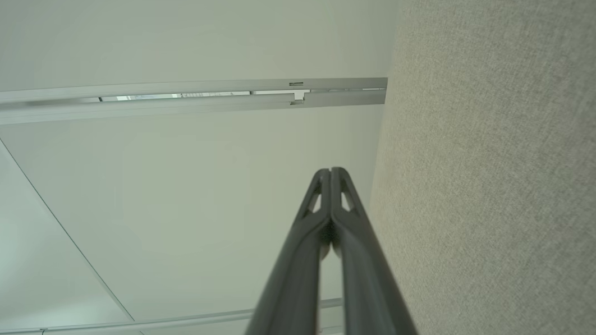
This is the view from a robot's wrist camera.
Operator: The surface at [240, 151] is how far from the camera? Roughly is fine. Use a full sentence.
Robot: In camera coordinates, the surface at [240, 151] has a depth of 63 cm.
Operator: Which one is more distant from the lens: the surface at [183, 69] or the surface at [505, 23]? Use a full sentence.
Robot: Checking the surface at [183, 69] against the surface at [505, 23], the farther from the camera turns out to be the surface at [183, 69].
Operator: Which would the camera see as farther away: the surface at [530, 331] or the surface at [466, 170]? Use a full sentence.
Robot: Between the surface at [466, 170] and the surface at [530, 331], the one that lies farther from the camera is the surface at [466, 170].
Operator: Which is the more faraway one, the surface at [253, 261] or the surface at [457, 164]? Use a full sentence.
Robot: Between the surface at [457, 164] and the surface at [253, 261], the one that lies farther from the camera is the surface at [253, 261].
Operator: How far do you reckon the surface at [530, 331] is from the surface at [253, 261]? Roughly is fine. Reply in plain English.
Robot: Straight-line distance, the surface at [530, 331] to the surface at [253, 261]: 74 cm.
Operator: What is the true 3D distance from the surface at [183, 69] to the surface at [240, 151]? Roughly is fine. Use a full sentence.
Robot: The vector from the surface at [183, 69] to the surface at [240, 151] has a length of 20 cm.
